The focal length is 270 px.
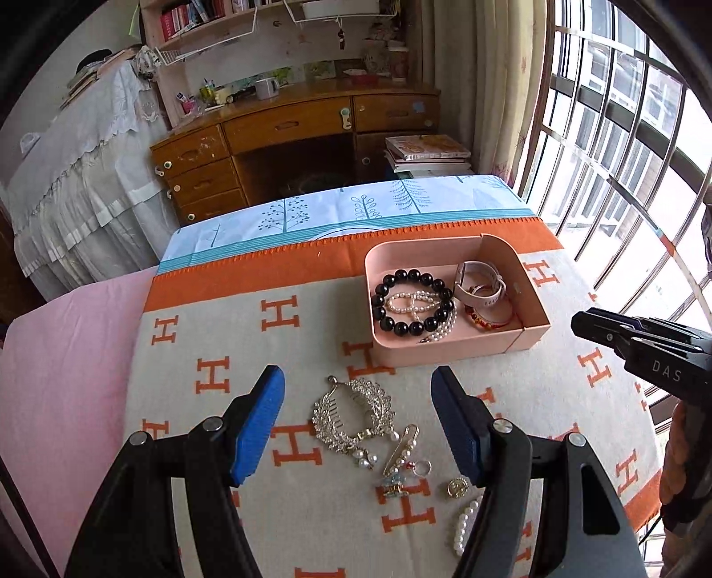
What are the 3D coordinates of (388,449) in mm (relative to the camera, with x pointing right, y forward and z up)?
(30, 214, -129)

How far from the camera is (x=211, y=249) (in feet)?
1.290

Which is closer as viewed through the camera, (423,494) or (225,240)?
(423,494)

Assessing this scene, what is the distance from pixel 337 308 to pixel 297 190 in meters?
1.108

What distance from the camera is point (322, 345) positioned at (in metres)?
0.281

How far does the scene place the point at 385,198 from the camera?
0.427 m

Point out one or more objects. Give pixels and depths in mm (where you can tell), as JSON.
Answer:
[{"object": "rhinestone hair comb", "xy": [353, 415], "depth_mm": 235}, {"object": "little blue-and-gold charm", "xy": [394, 484], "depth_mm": 192}, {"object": "pearl safety-pin brooch", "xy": [400, 449], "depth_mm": 211}, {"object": "small ring", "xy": [423, 466]}, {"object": "blanket", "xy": [249, 351], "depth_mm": 282}]

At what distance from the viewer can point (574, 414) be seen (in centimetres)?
20.1

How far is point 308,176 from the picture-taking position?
1.300 m

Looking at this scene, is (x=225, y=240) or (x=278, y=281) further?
(x=225, y=240)

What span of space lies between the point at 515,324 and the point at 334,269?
8.97 inches

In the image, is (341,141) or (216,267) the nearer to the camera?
(216,267)

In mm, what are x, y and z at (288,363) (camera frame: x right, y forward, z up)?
(-68, 271, -63)

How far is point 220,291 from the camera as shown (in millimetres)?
336

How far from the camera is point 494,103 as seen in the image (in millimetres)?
514

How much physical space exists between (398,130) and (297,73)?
708 mm

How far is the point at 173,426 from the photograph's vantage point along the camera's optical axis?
0.231 metres

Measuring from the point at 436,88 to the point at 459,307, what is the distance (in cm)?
100.4
